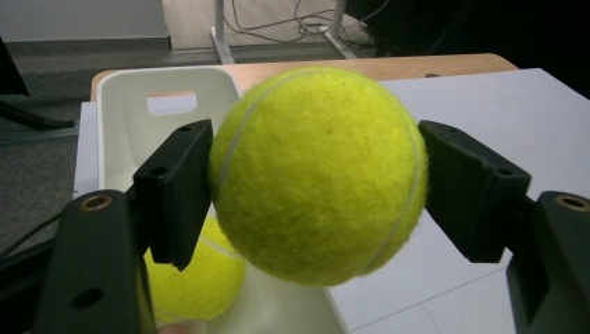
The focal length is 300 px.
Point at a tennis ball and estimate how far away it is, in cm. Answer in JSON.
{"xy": [319, 173], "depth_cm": 7.1}
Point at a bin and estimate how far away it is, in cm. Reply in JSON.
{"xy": [131, 118], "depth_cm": 25.6}
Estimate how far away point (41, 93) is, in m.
1.305
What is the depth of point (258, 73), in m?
0.477
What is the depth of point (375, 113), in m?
0.076
